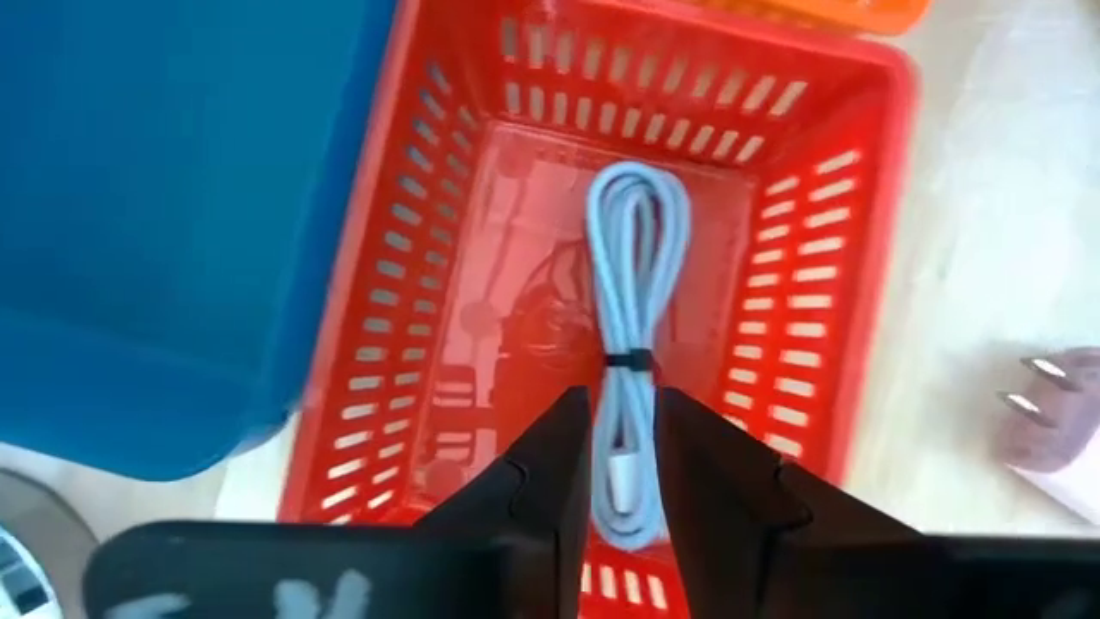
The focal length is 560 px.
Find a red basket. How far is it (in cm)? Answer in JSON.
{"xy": [537, 91], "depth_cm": 15.6}
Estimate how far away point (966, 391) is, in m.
0.171
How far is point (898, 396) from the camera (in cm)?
17.1
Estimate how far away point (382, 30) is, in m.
0.121
